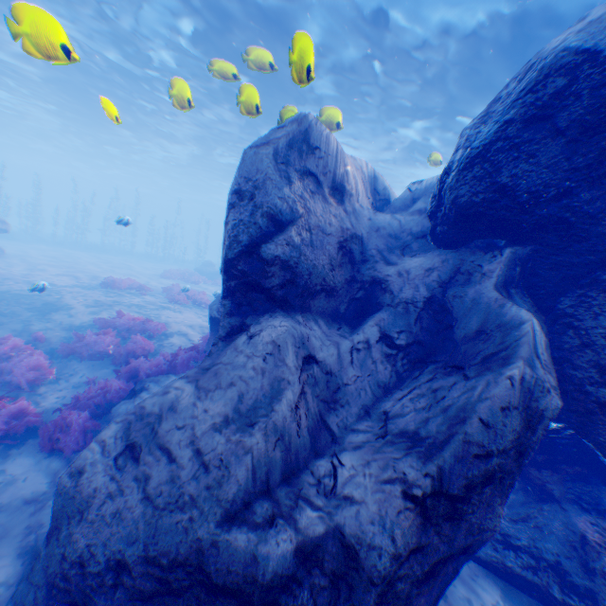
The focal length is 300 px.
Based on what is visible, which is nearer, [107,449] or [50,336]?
[107,449]

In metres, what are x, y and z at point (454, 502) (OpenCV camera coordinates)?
(1.80, 2.38, 3.62)

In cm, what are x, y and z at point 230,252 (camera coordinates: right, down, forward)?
(-131, -92, 548)

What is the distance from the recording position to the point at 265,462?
395 cm

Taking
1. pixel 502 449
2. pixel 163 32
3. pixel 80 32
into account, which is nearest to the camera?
pixel 502 449

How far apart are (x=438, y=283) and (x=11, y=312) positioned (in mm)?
15019

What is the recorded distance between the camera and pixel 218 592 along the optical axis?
11.5 feet

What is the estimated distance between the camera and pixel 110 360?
33.2ft

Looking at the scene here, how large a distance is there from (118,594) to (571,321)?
7282mm

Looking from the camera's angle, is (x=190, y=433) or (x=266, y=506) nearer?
(x=266, y=506)

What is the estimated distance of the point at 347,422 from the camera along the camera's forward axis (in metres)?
4.86

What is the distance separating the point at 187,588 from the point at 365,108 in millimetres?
20137

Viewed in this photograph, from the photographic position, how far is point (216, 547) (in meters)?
3.52

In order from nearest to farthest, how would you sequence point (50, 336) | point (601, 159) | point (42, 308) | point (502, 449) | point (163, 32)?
point (502, 449), point (601, 159), point (50, 336), point (42, 308), point (163, 32)

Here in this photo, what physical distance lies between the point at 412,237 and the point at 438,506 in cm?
503

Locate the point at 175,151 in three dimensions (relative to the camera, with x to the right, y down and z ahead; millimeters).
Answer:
(-14067, -16682, 33469)

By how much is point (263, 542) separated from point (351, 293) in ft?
14.0

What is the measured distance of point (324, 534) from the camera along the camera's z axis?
3586 millimetres

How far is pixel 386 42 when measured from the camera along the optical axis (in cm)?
1187

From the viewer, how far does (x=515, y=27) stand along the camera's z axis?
1015 cm

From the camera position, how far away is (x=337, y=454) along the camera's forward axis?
4.31m

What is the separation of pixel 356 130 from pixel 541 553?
21345 mm

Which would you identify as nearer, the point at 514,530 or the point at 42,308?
the point at 514,530
